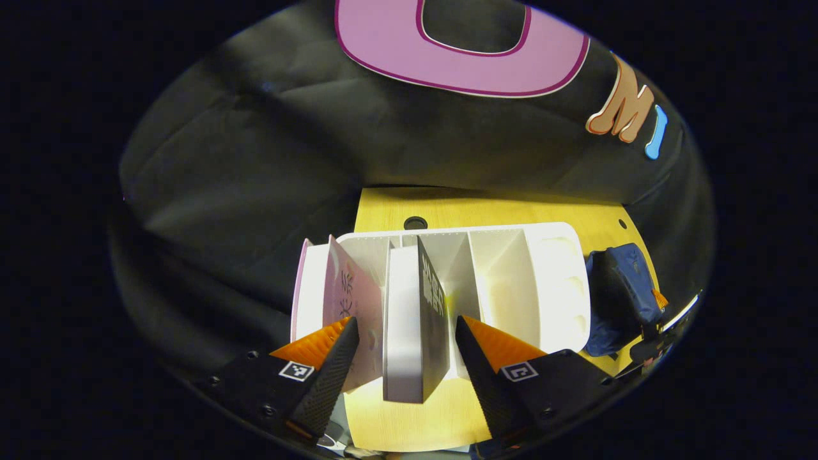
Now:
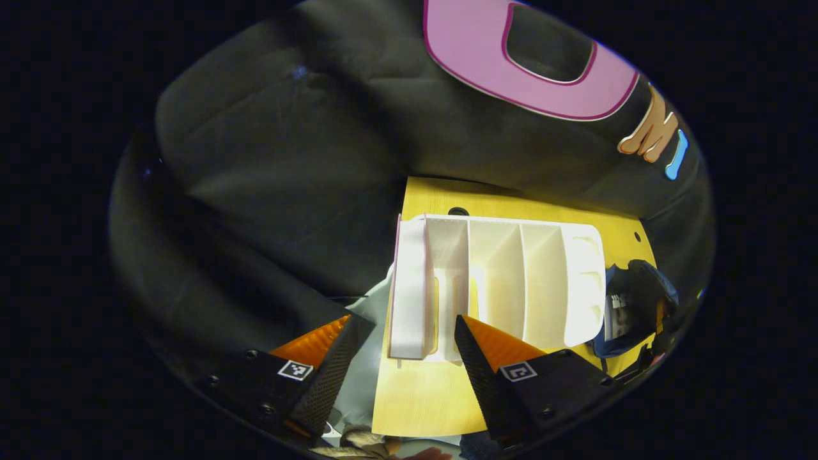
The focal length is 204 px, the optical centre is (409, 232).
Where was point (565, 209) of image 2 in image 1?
[540, 205]
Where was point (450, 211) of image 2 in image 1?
[406, 221]
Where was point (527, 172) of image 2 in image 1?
[488, 170]
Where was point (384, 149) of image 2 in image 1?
[317, 164]
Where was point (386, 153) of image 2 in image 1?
[321, 168]
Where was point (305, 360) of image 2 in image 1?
on the gripper
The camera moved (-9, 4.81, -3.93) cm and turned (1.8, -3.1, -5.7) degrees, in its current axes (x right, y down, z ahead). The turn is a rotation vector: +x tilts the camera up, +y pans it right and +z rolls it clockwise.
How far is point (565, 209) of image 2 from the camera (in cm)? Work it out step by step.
Same point in image 1: (540, 205)
Lens distortion: too large to triangulate
Estimated depth ≈ 50.0 cm
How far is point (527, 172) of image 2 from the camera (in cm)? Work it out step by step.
Same point in image 1: (488, 170)
Lens distortion: too large to triangulate
Estimated depth ≈ 42.3 cm
